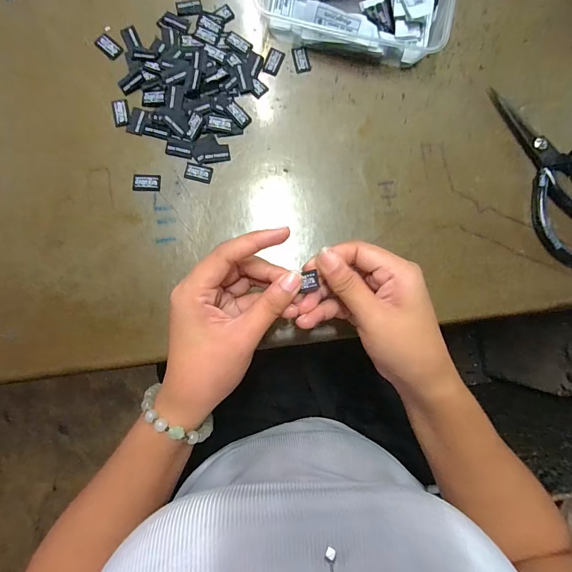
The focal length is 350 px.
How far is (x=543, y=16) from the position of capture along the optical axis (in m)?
0.34

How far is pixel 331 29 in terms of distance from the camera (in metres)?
0.31

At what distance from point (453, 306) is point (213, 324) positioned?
0.722ft

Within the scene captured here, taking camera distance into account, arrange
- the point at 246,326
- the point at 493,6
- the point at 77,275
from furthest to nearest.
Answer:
the point at 493,6 → the point at 77,275 → the point at 246,326

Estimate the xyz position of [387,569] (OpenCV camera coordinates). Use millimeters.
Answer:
(51, 143, 175)

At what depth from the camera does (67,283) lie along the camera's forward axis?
30.2 cm

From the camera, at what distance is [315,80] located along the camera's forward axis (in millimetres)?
328

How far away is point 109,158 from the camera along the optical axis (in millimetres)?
314

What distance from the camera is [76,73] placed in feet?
1.05

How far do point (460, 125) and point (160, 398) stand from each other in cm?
35.1

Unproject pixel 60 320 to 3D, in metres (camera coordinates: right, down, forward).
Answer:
(-0.196, 0.030, 0.301)

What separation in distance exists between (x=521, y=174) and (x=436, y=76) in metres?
0.12

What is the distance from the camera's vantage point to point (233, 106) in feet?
1.04

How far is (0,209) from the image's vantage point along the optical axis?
1.026 feet

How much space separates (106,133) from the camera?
1.041 feet

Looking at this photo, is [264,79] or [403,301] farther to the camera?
[264,79]

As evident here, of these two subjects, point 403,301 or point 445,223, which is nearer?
point 403,301

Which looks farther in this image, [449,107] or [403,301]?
[449,107]

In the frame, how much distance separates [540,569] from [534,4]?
1.614 ft

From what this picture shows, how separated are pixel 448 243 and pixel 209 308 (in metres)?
0.23

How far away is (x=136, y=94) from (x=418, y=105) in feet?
0.87

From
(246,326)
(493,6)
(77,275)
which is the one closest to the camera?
(246,326)

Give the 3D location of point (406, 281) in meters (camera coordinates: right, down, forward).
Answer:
(0.078, -0.003, 0.224)
